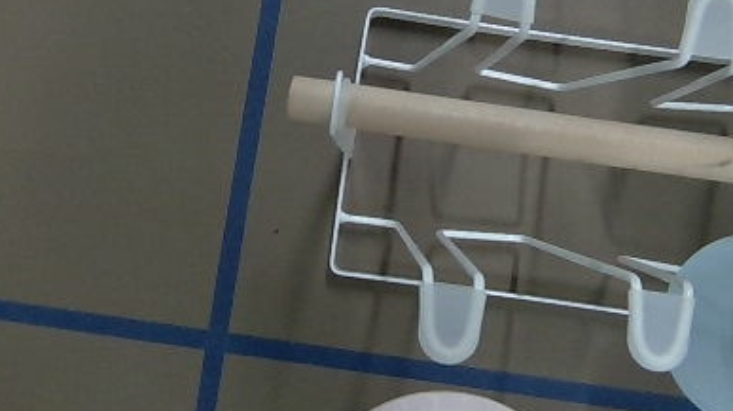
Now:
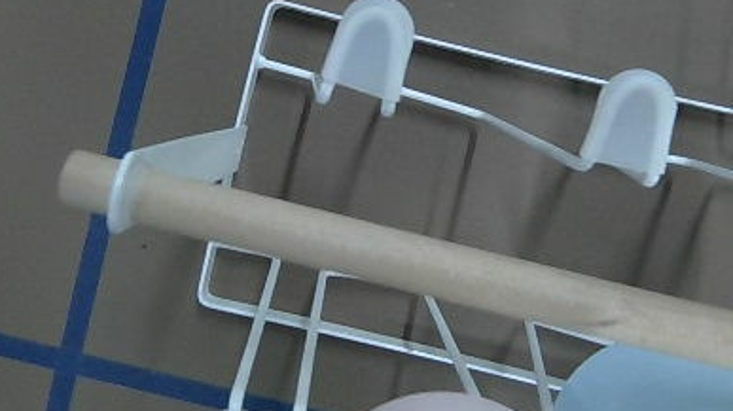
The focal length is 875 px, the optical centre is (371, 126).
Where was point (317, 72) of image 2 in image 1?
[413, 67]
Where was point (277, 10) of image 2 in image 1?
[374, 17]
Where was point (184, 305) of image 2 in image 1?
[315, 282]
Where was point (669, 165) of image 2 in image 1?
[725, 113]
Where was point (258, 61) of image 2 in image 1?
[364, 59]
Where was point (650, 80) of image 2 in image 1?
out of view
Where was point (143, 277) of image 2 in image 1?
[277, 259]
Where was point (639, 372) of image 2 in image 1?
out of view
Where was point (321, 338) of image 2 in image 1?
hidden
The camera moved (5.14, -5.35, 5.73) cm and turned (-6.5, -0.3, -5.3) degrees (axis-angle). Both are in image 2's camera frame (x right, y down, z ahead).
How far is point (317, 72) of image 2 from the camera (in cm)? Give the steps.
In image 1: (413, 67)
Lens distortion: small
Corrected for the turn = (413, 67) rotated by (6.5, 0.3, 5.3) degrees = (428, -29)
Disparity in x = 428 - 317 = 111 px
Pixels from centre = 428 - 371 = 57 px
Depth = (focal length × move right - pixels from centre × move ahead) / disparity = (875 × 5.14 - 57 × 5.73) / 111 = (4497.5 - 326.61) / 111 = 4170.89 / 111 = 37.6 cm
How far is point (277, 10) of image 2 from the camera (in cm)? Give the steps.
In image 1: (374, 17)
Lens distortion: small
Corrected for the turn = (374, 17) rotated by (6.5, 0.3, 5.3) degrees = (394, -85)
Disparity in x = 394 - 277 = 117 px
Pixels from centre = 394 - 371 = 23 px
Depth = (focal length × move right - pixels from centre × move ahead) / disparity = (875 × 5.14 - 23 × 5.73) / 117 = (4497.5 - 131.79) / 117 = 4365.71 / 117 = 37.3 cm
